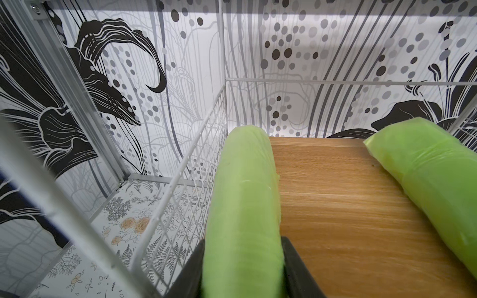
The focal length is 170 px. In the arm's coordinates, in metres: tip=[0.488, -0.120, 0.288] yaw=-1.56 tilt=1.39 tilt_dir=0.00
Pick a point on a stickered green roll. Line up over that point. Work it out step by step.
Stickered green roll: pixel (429, 163)
Going straight down, the gripper lands at: (239, 269)
Error right in the image ≈ 0.152 m
Error up in the image ≈ 0.055 m
Image right, in the arm's axes = (cos(yaw), sin(yaw)) = (cos(-1.56), sin(-1.56)) = (0.011, -1.000)
Image up, in the arm's axes = (-sin(yaw), cos(yaw)) = (1.000, 0.011)
Move = error right × image right + error up × image up = 0.152 × (0.011, -1.000) + 0.055 × (1.000, 0.011) = (0.057, -0.151) m
Target = tip + move = (0.488, -0.120) + (0.057, -0.151) = (0.545, -0.271) m
Length of the move = √(0.057² + (-0.151)²) = 0.161 m
Lined up to begin with (within 0.02 m)? 0.161 ≥ 0.02, so no
